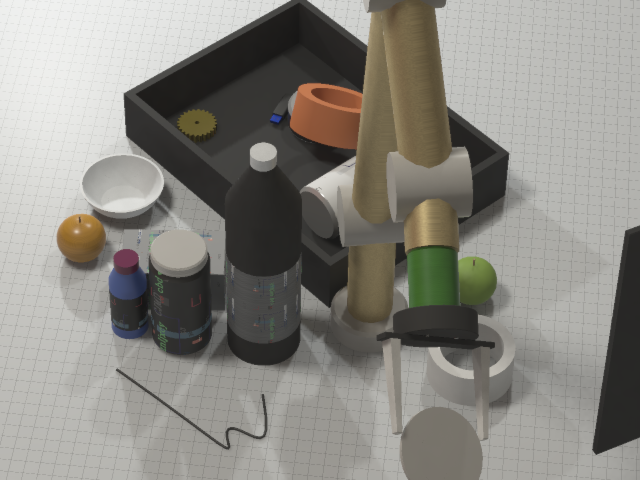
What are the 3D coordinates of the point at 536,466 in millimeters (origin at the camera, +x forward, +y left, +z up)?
(2787, -249, -260)

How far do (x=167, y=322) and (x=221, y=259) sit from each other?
0.116m

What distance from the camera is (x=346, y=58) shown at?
3.210m

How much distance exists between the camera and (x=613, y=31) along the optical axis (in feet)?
10.881

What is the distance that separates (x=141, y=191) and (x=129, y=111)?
111mm

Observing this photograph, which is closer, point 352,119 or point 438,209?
point 438,209

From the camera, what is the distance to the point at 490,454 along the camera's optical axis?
2.798 meters

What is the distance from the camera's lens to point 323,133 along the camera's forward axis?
3020 mm

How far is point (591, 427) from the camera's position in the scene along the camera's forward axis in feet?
9.279

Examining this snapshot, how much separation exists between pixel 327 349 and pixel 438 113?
57.4cm

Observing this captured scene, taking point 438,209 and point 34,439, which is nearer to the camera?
point 438,209

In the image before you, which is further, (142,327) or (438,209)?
(142,327)

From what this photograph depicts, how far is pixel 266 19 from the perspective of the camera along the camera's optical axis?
10.529 feet

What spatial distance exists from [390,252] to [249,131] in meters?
0.418

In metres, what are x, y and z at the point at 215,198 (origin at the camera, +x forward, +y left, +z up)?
(3.047, 0.131, 0.052)

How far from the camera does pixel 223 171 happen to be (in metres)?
3.008

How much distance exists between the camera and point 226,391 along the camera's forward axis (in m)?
2.858
